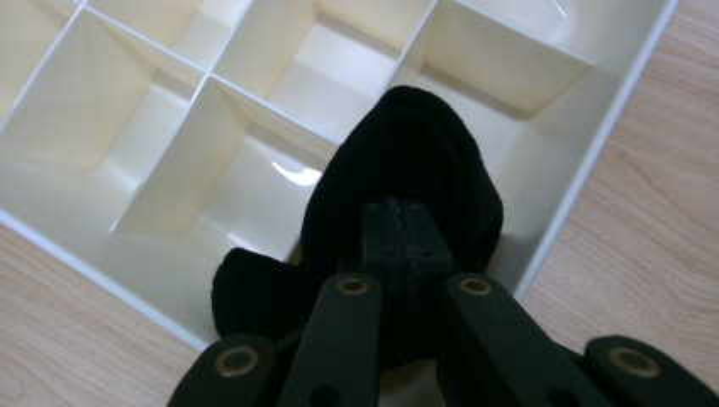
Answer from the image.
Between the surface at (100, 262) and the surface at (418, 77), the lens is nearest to the surface at (100, 262).
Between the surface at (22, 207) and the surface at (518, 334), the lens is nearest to the surface at (518, 334).
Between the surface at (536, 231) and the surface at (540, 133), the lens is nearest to the surface at (536, 231).
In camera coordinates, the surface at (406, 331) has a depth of 8.1 cm.
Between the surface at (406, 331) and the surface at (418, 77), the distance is 12.7 cm.
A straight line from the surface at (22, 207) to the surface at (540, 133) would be 17.6 cm long.
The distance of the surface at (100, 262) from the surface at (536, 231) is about 11.5 cm.
